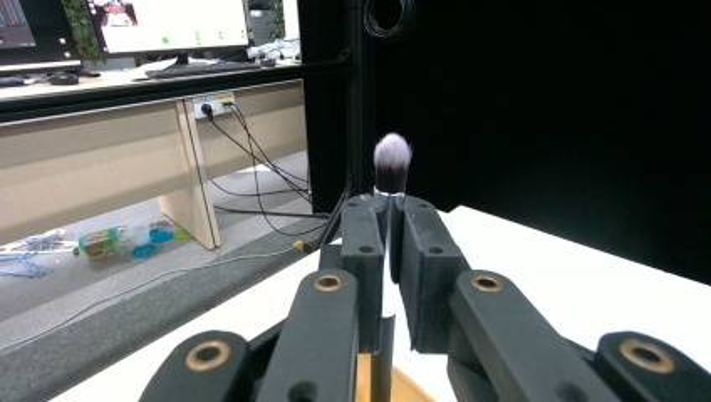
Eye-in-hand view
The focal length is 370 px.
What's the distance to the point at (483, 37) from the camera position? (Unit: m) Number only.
1.021
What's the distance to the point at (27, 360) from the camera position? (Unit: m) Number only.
1.133
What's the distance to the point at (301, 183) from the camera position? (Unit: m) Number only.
1.937
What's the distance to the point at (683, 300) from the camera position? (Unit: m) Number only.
0.359
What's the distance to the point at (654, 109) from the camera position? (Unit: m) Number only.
0.836
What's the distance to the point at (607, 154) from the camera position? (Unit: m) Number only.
0.924
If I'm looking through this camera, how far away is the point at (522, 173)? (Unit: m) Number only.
1.079
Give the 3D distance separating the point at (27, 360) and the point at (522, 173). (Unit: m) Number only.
1.629
